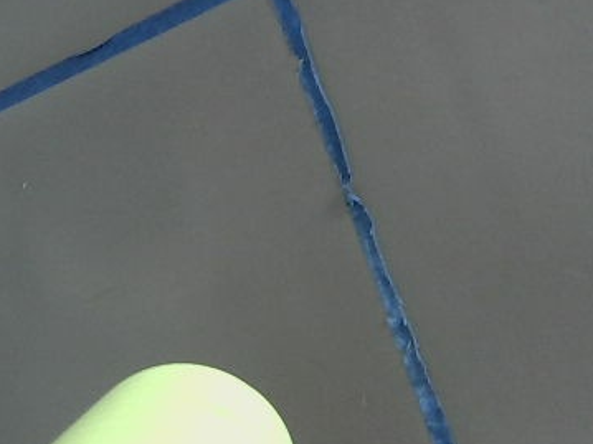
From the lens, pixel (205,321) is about 15 inches away.
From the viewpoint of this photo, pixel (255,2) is 14 inches away.
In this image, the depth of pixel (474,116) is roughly 13 inches.
